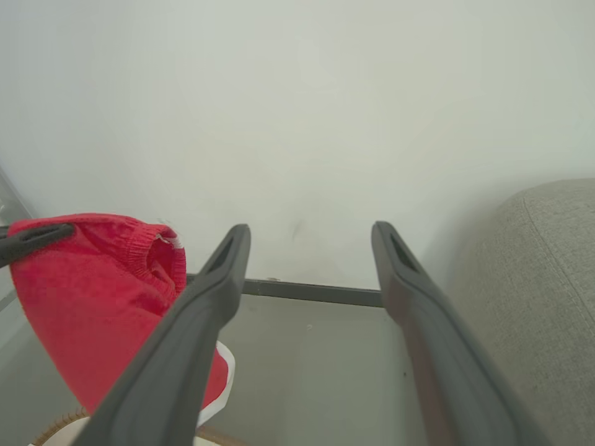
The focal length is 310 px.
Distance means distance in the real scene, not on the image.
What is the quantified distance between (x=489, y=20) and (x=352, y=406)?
1.694ft

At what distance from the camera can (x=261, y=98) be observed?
0.385 metres

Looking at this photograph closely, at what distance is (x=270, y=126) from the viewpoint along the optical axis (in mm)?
406

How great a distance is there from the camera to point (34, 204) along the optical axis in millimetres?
612

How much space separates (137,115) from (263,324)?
0.420 m

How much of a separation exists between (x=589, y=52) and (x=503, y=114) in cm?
8.8

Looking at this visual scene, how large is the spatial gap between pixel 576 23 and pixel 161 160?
525 millimetres

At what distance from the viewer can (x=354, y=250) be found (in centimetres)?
51.1

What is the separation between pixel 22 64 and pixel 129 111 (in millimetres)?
177

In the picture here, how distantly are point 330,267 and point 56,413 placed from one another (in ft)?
1.718

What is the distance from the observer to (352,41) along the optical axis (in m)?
0.326

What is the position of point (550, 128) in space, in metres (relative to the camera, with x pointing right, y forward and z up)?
(0.280, 0.333, 0.105)

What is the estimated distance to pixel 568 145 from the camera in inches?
13.33

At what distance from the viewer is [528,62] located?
11.81 inches

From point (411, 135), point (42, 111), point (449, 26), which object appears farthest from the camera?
point (42, 111)

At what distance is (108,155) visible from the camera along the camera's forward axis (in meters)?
0.495

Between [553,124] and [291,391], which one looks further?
[291,391]

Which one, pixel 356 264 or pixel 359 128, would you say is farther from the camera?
pixel 356 264

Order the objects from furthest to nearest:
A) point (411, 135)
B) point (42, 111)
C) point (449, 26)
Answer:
point (42, 111) > point (411, 135) > point (449, 26)

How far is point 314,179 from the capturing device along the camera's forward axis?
44.3 centimetres

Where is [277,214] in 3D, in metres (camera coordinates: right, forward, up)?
(-0.031, 0.497, 0.014)

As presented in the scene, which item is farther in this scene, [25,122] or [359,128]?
[25,122]

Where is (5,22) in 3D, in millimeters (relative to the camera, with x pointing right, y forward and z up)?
(-401, 390, 276)
